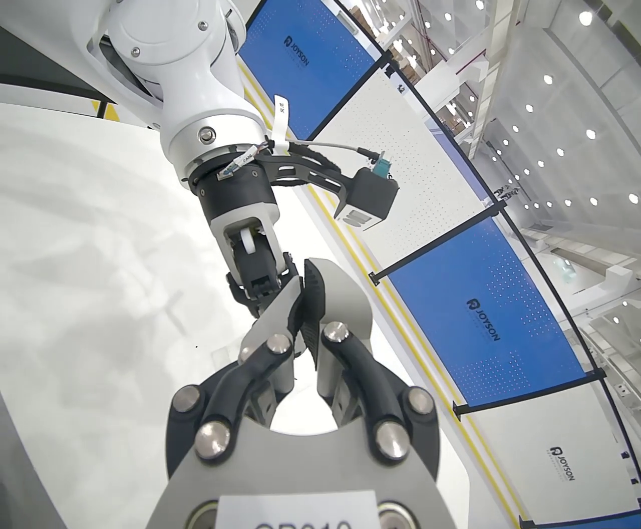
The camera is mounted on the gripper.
Prompt: Verify: the point at (420, 28) has smaller depth from the camera than the point at (446, 275). Return a boolean.
Response: False

Prompt: How much further from the lens than the point at (271, 271) is the point at (499, 96)? Roughly is fine. Answer in a sentence.
Response: The extra depth of the point at (499, 96) over the point at (271, 271) is 4.2 m.

Prompt: Kindly provide the distance between the point at (420, 28) and the point at (271, 271). Roughly is fine. Answer in a sentence.
Response: Between the point at (420, 28) and the point at (271, 271), the distance is 6.3 m.

Prompt: In terms of distance from the camera, does the point at (551, 200) exceed the point at (142, 194)? Return a boolean.
Response: True

Prompt: How far is the point at (533, 221) from me, looking through this camera? Roughly is fine. Answer in a sentence.
Response: From the viewpoint of this photo, the point at (533, 221) is 5.5 m away.

Prompt: how far away is the point at (446, 275) from the point at (533, 221)
Roughly is fine. Answer in a sentence.
Response: As the crow flies, the point at (533, 221) to the point at (446, 275) is 5.6 m.

Prompt: Taking depth into account, what's the distance between the point at (551, 200) and the point at (142, 194)? Roughly is fine. Answer in a sentence.
Response: Measured in 3D, the distance from the point at (551, 200) to the point at (142, 194) is 7.3 m.

